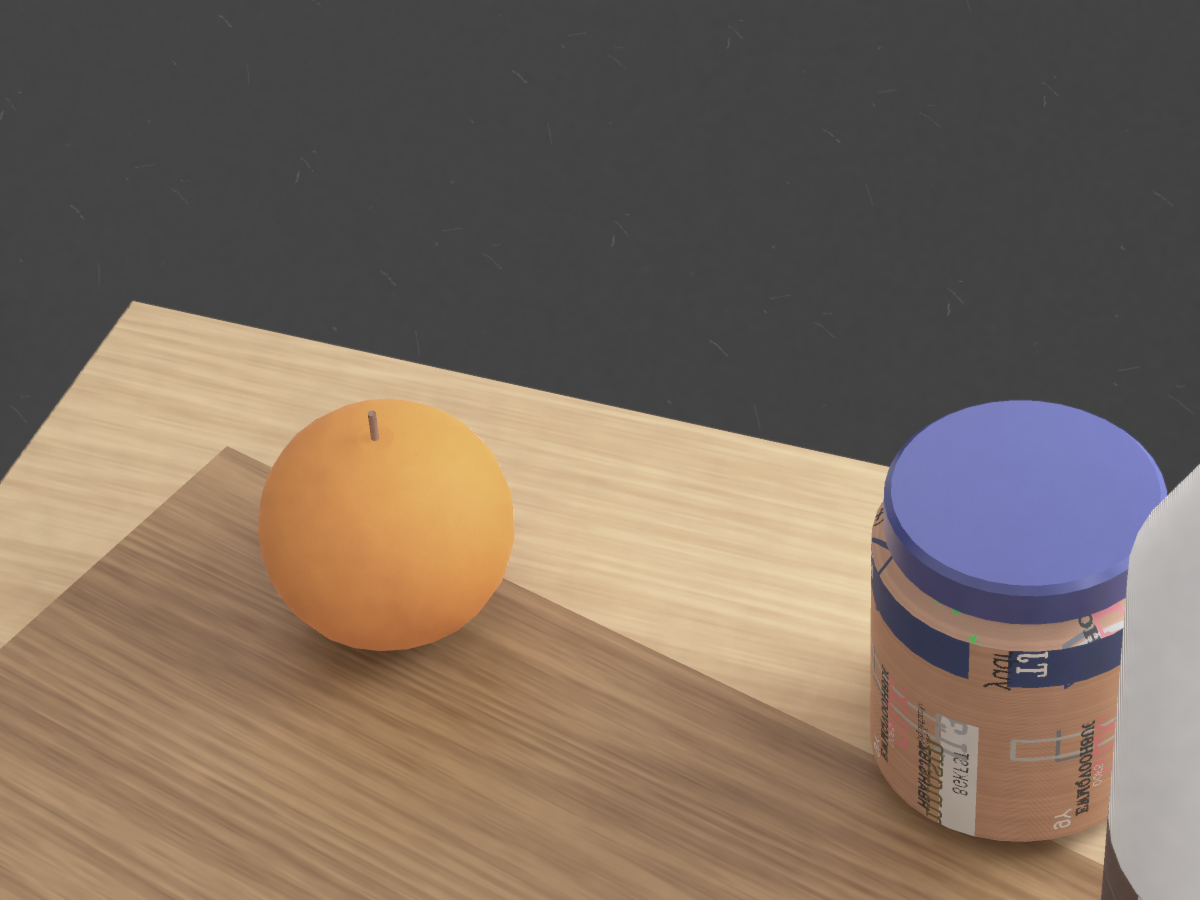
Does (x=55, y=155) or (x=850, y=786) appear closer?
(x=850, y=786)

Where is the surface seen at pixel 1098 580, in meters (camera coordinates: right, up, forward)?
(0.134, -0.035, 0.888)

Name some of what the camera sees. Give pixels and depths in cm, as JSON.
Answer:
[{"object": "jar", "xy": [1005, 615], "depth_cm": 89.2}]

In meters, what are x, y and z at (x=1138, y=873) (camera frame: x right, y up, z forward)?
(0.121, -0.095, 0.740)

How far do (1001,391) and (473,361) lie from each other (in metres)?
0.394

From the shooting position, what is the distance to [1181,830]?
715 mm

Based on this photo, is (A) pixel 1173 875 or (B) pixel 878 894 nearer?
(A) pixel 1173 875

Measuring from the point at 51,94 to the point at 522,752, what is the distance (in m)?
1.852

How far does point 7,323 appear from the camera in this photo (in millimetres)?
2537

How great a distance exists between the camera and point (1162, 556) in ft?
2.287

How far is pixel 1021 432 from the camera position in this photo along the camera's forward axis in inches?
36.62

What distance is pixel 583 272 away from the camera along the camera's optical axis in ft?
8.353

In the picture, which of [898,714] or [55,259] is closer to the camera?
[898,714]

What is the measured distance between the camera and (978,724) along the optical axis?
0.920 metres

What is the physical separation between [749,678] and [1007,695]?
122mm

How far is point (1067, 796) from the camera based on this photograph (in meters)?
0.939

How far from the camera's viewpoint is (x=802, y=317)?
2.494 metres

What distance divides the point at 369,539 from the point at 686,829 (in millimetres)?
127
